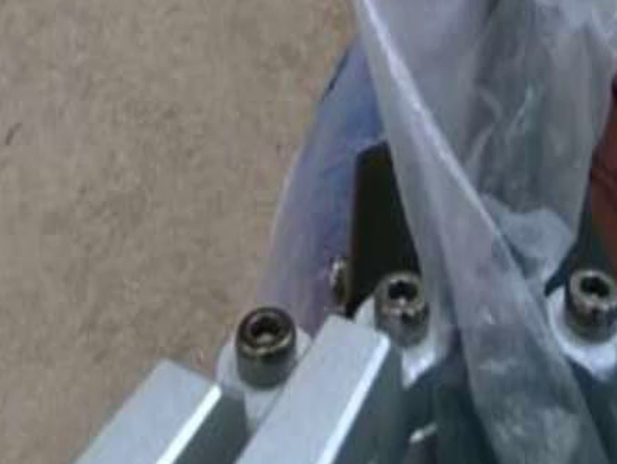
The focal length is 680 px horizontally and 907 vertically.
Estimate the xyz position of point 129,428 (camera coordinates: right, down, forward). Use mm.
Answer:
(-20, 16, 82)

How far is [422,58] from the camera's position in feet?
0.365

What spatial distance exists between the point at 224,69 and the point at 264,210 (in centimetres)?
8.5

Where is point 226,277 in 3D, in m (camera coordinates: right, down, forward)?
(-0.050, 0.021, 0.446)

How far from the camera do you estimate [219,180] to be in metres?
0.463

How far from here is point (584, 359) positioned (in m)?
0.093

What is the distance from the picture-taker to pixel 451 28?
0.111 metres

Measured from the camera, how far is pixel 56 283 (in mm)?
442

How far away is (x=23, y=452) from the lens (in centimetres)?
41.7

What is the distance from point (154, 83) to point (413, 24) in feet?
1.283

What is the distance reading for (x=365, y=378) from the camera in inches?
3.28

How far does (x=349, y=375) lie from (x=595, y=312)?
0.120 feet

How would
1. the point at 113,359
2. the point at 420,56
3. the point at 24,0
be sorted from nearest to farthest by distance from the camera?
the point at 420,56, the point at 113,359, the point at 24,0

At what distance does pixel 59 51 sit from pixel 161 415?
1.452 feet

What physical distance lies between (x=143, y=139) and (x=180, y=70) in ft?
0.148

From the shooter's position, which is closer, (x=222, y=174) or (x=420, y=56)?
(x=420, y=56)

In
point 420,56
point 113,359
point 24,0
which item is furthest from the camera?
point 24,0

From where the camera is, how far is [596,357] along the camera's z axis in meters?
0.093

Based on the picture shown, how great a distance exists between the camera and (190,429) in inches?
3.20

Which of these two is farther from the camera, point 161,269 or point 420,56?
point 161,269

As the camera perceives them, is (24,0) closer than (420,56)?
No

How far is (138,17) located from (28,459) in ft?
0.739

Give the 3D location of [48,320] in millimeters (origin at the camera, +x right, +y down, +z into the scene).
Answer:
(-154, 38, 436)
